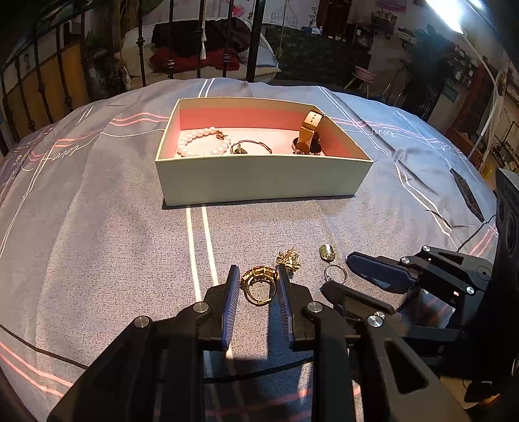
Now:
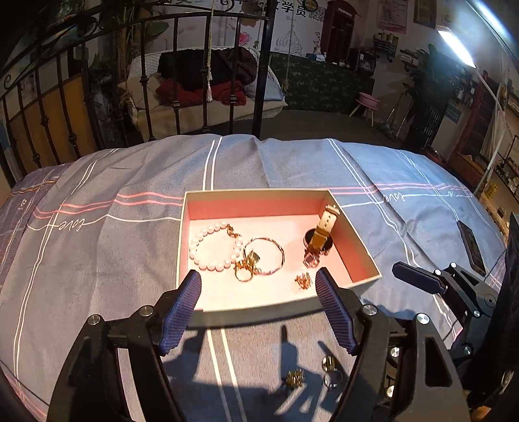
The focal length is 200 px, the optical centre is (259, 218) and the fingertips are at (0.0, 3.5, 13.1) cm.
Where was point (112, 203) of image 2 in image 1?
[107, 125]
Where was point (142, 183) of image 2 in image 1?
[137, 108]
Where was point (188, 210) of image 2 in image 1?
[179, 117]
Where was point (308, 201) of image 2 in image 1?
[296, 115]
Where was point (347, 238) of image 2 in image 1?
[334, 137]
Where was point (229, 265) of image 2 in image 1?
[215, 153]
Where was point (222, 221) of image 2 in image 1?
[212, 128]
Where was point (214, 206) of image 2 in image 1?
[205, 115]
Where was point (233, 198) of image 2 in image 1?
[223, 106]
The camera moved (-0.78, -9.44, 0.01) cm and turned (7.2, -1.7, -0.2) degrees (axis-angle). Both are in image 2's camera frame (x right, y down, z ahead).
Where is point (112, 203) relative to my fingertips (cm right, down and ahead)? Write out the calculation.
In image 1: (107, 125)
Lens distortion: too large to triangulate
Depth ≈ 24.0 cm
Right of the camera ≈ -22.1 cm
Down from the camera ≈ -2.3 cm
Offset = (right, down, depth) - fingertips = (-22.1, -2.3, 24.0) - (0.0, 3.5, 13.1) = (-22.1, -5.8, 10.9) cm
Between the fingers? no
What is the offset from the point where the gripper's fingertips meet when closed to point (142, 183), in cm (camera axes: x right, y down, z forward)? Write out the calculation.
In image 1: (137, 108)
Lens distortion: too large to triangulate
Depth ≈ 27.7 cm
Right of the camera ≈ -18.7 cm
Down from the camera ≈ -5.7 cm
Offset = (right, down, depth) - fingertips = (-18.7, -5.7, 27.7) - (0.0, 3.5, 13.1) = (-18.7, -9.2, 14.6) cm
Between the fingers? no
